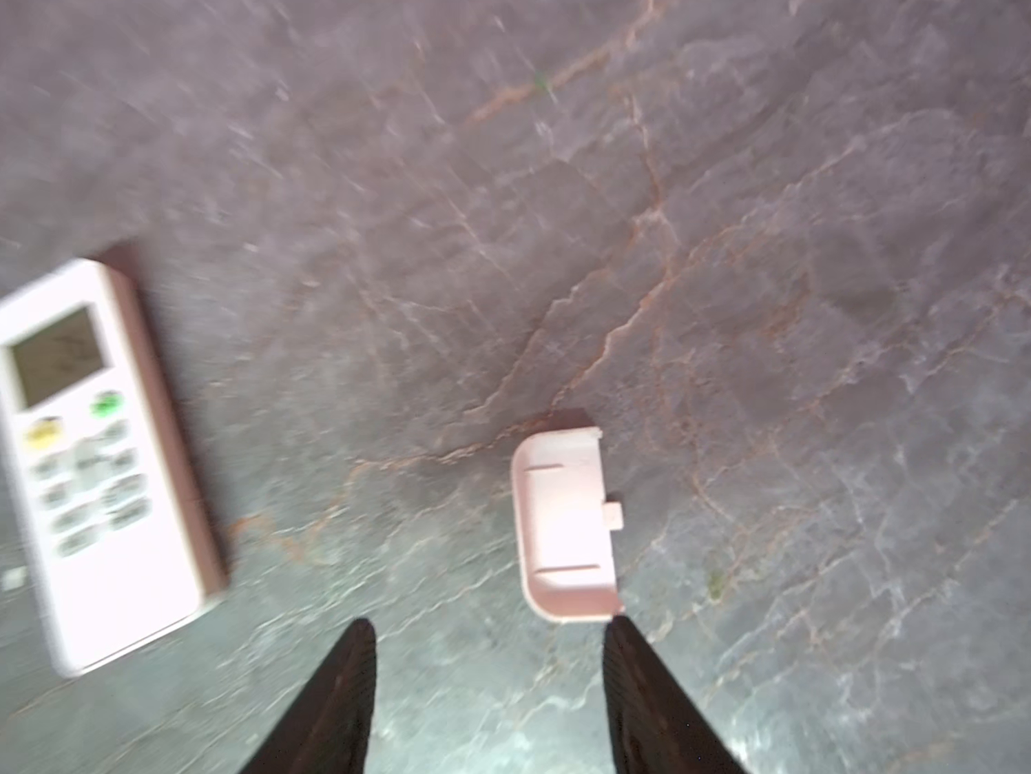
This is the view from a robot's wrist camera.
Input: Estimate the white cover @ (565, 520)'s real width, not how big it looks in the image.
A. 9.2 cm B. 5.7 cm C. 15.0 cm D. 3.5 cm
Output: D. 3.5 cm
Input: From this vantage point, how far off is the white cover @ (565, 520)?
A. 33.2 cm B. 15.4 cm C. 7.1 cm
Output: B. 15.4 cm
